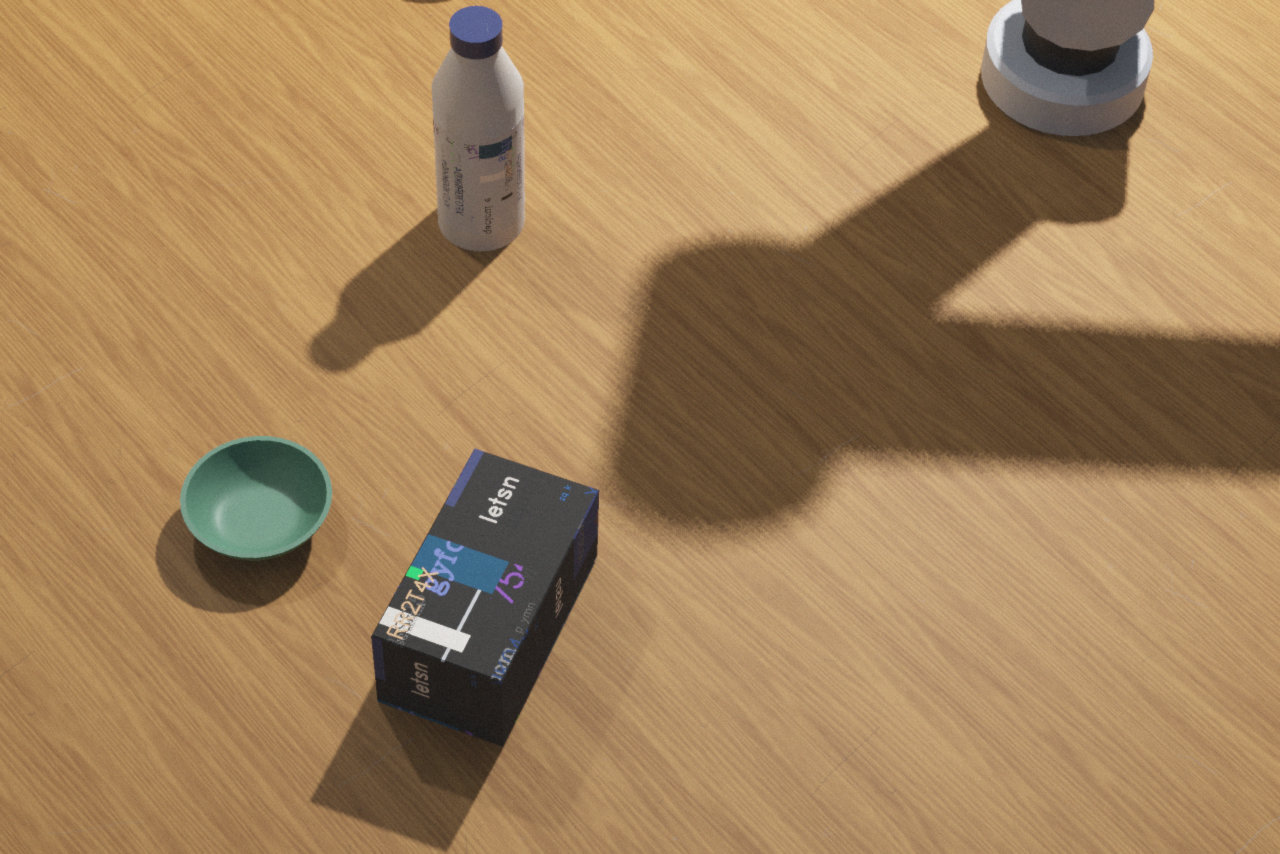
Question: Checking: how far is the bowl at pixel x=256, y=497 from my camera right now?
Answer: Roughly 143 cm.

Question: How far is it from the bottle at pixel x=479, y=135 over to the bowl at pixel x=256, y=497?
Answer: Roughly 24 cm.

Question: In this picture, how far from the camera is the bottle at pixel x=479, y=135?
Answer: Roughly 147 cm.

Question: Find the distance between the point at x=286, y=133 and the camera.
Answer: Roughly 160 cm.

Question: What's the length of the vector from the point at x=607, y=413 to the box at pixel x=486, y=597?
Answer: Roughly 19 cm.

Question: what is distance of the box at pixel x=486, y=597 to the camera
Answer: Roughly 132 cm.

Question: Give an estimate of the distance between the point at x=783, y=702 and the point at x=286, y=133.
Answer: Roughly 51 cm.

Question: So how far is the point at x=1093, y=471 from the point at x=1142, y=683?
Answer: Roughly 14 cm.

